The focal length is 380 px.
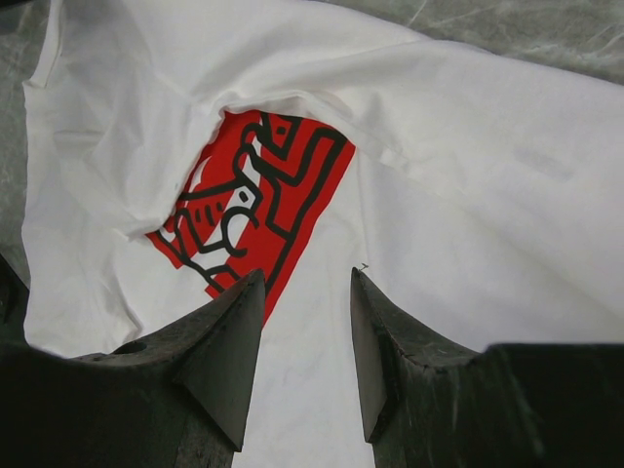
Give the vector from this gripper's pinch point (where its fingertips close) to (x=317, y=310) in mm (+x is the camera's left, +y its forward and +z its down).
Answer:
(-3, 139, 40)

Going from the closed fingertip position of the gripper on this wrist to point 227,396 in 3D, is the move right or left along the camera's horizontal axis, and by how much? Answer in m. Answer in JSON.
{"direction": "left", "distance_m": 0.017}

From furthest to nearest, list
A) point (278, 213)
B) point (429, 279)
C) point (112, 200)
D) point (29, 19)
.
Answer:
point (29, 19)
point (112, 200)
point (278, 213)
point (429, 279)

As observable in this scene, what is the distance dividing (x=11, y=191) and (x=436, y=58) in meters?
0.588

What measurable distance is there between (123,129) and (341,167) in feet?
0.806

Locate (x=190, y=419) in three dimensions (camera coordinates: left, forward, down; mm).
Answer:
(23, 68, 34)

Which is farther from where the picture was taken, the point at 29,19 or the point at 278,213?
the point at 29,19

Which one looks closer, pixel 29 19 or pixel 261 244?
pixel 261 244

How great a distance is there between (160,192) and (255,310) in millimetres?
273

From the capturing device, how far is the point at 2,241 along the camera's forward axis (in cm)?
55.9

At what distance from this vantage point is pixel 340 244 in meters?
0.273

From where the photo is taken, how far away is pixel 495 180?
0.218 meters

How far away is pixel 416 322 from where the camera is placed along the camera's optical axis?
0.310 ft

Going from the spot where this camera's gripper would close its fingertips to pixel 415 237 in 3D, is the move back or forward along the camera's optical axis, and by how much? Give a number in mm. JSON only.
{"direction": "forward", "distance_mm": 95}

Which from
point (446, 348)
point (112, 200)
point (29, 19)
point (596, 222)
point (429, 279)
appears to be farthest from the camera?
point (29, 19)

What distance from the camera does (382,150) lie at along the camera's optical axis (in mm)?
251

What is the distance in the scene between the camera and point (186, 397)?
0.066 metres

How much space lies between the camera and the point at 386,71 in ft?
0.803

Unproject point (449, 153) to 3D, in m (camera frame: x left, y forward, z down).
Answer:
(-0.078, 0.230, -0.048)

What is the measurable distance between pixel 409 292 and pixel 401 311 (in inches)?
5.73

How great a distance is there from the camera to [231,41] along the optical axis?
0.300m

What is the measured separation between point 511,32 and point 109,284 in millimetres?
436

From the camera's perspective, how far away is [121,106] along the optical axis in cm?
37.8

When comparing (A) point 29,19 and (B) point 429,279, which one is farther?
(A) point 29,19

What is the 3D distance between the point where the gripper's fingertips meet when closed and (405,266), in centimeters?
11.6

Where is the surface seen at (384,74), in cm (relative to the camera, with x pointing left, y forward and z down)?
(-4.2, 24.5, -10.1)

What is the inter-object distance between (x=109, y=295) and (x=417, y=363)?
44.4 centimetres
